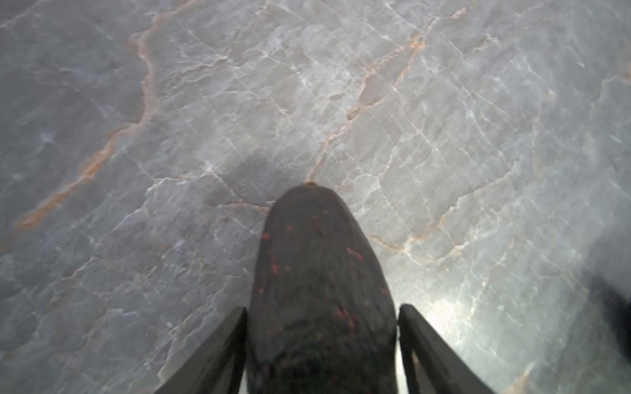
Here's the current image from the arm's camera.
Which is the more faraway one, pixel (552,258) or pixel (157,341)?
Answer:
Pixel (552,258)
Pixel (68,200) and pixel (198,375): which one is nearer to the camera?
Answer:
Pixel (198,375)
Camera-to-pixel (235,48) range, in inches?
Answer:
Approximately 5.2 inches
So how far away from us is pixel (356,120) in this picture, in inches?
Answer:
Approximately 5.4 inches
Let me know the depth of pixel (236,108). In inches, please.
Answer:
Approximately 5.0 inches
